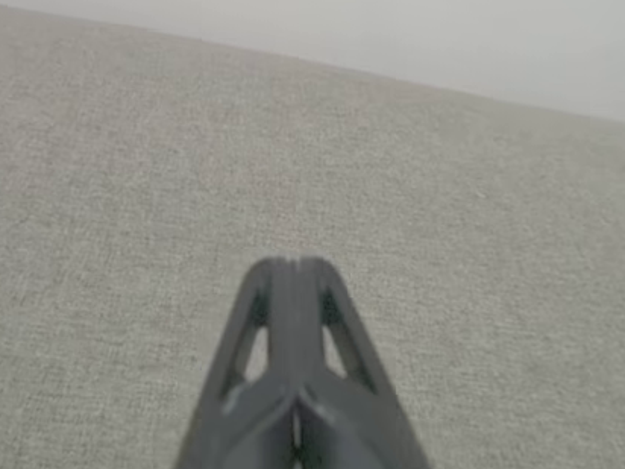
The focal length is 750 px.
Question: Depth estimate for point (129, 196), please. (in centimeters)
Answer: 32.0 centimeters

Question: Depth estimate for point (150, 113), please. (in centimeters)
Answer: 38.7 centimeters

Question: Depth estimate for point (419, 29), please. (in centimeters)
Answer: 68.9 centimeters

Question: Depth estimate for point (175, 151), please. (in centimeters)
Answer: 35.8 centimeters

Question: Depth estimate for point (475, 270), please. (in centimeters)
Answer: 32.4 centimeters

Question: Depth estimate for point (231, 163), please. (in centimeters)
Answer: 35.8 centimeters

